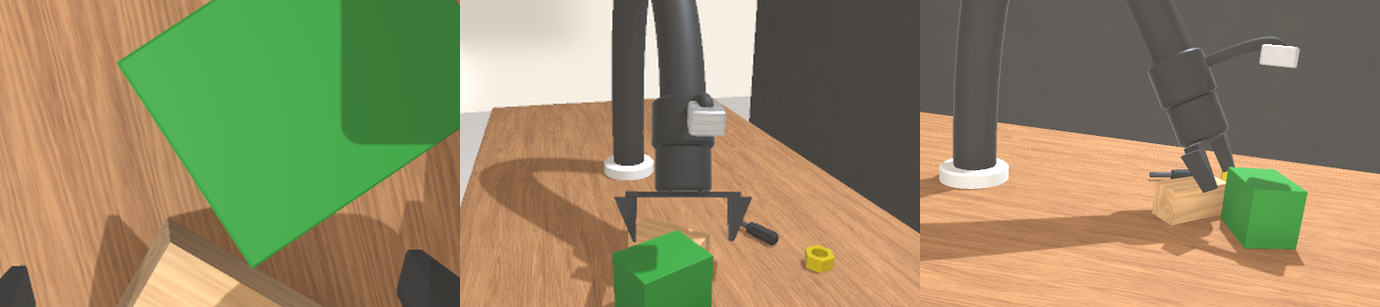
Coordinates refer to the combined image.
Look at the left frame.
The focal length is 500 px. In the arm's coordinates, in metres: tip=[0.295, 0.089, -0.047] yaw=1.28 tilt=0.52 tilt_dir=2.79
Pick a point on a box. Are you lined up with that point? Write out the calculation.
Box: at (316, 78)
Spot straight below the gripper: (214, 272)
Error right in the picture: about 0.025 m
Error up in the picture: about 0.055 m
Picture right, in the arm's axes = (cos(yaw), sin(yaw)) = (cos(1.28), sin(1.28)) = (0.287, 0.958)
Picture up, in the arm's axes = (-sin(yaw), cos(yaw)) = (-0.958, 0.287)
Move = error right * picture right + error up * picture up = 0.025 * (0.287, 0.958) + 0.055 * (-0.958, 0.287) = (-0.046, 0.040) m
Target = tip + move = (0.295, 0.089) + (-0.046, 0.040) = (0.249, 0.129) m
Distance to move = sqrt((-0.046)^2 + 0.040^2) = 0.061 m
Lined up (within 0.02 m)? 0.061 >= 0.02, so no
